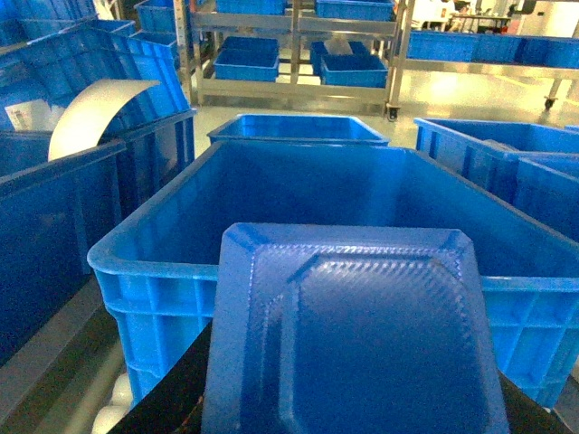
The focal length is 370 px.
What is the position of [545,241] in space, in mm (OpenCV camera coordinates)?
(182, 11, 268)

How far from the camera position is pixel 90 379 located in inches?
13.54

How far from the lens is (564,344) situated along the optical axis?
227mm

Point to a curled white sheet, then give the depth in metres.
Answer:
(96, 108), 0.508 metres

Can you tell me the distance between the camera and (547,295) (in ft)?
0.679

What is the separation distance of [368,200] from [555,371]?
400 millimetres

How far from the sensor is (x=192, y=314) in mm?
203

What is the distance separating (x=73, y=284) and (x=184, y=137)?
52.5cm

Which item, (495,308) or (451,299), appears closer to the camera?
(451,299)

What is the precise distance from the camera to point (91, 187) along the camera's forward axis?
1.551ft

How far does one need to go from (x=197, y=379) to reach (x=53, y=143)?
0.568 metres

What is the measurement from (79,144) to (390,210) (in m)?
0.471

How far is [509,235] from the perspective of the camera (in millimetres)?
308

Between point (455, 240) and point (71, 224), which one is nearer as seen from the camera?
point (455, 240)

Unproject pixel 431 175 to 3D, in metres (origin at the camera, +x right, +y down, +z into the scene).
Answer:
(0.177, -0.067, 0.483)

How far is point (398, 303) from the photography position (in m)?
0.064

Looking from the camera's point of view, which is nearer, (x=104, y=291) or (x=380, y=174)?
(x=104, y=291)

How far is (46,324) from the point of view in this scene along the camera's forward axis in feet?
1.193

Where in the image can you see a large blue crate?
(154, 262)
